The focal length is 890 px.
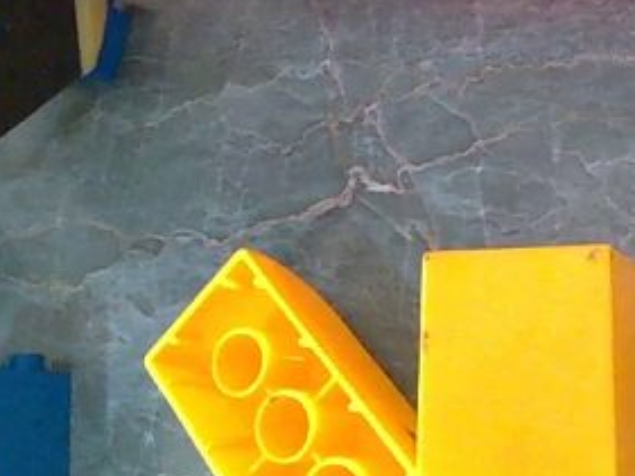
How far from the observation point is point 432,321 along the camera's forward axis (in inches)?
5.74

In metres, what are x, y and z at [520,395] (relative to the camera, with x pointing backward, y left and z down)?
(-0.136, -0.031, 0.024)

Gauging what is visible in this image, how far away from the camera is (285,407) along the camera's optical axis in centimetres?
17.3

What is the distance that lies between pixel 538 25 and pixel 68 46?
102 mm

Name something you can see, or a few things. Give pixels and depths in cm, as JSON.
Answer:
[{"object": "sloped brick", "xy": [288, 427], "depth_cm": 17.2}]

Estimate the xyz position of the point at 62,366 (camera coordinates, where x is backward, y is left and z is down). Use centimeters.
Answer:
(-23.2, 6.2, 3.1)

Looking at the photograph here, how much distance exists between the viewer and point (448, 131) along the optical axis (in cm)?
18.6

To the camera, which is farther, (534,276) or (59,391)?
(59,391)

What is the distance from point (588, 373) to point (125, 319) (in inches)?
4.98

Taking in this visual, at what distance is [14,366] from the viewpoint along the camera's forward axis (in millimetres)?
221

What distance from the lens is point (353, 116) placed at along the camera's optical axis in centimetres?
19.9

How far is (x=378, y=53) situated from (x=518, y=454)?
99 mm

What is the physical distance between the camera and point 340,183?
0.650 feet

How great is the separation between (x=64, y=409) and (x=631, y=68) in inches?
6.06

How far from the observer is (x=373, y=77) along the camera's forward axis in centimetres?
19.8

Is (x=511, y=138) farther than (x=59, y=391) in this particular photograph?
No

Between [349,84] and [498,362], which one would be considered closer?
[498,362]

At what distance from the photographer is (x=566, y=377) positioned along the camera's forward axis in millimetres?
133
